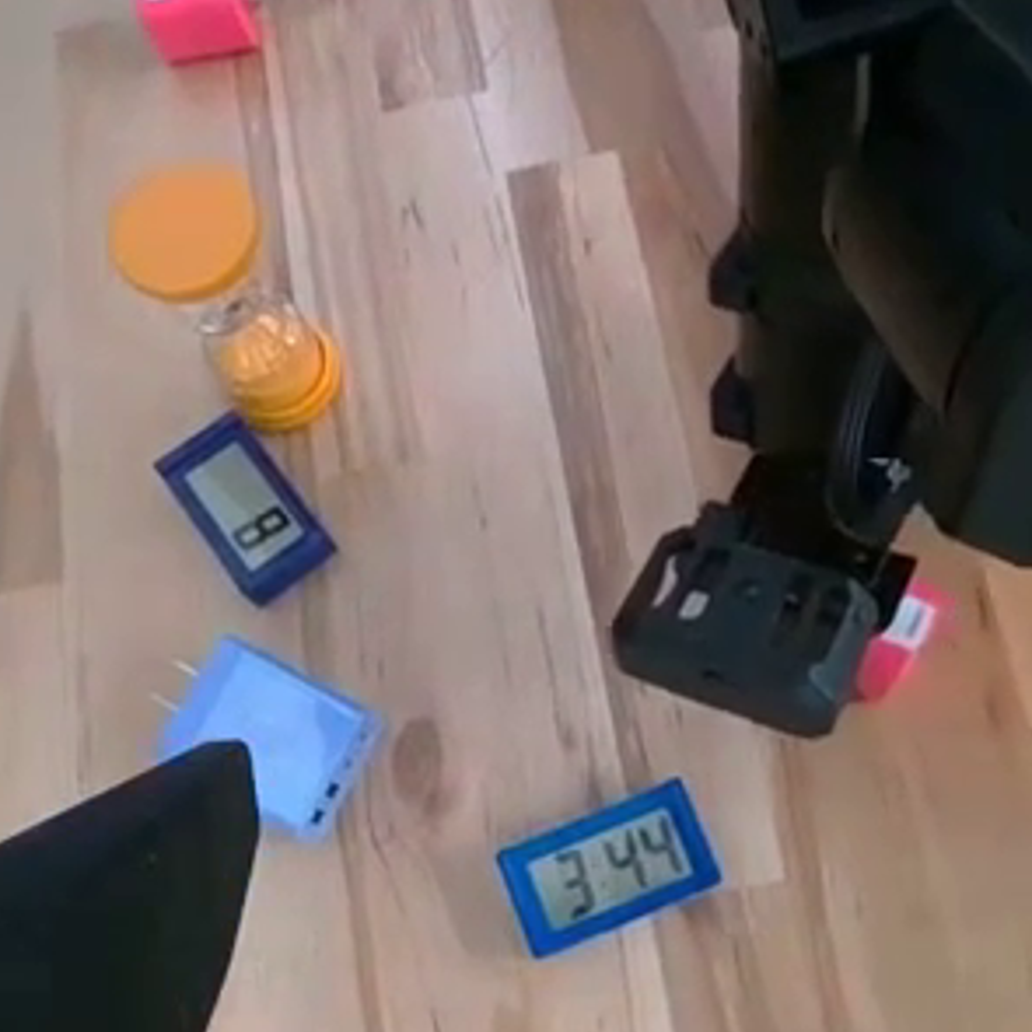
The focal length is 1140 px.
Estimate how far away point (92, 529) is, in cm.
40.7
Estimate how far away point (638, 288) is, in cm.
42.1
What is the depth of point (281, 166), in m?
0.449
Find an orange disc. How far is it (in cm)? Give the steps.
Pixel: (187, 218)
Endpoints: (110, 234), (257, 234)
Size in the image = 257 - 110 = 147 px
Real size ≈ 4.3 cm
Distance = focal length · real size / size in the image = 1140 · 4.3 / 147 = 33.3 cm
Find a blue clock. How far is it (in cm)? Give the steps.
Pixel: (606, 869)
Endpoints: (515, 908), (702, 829)
Size in the image = √((702 - 515)² + (908 - 829)²) = 203 px
Real size ≈ 6.2 cm
Distance = focal length · real size / size in the image = 1140 · 6.2 / 203 = 34.8 cm
